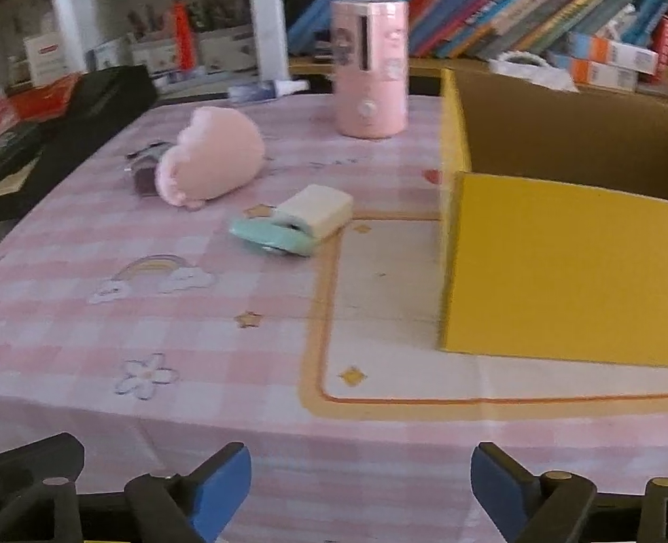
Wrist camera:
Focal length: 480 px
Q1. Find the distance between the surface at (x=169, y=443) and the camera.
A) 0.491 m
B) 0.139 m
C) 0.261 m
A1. C

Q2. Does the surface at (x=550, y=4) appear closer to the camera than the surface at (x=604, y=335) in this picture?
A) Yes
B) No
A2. B

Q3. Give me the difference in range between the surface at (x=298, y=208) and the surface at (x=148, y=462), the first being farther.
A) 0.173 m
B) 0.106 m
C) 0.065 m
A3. B

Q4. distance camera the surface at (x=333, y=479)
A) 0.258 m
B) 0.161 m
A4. A

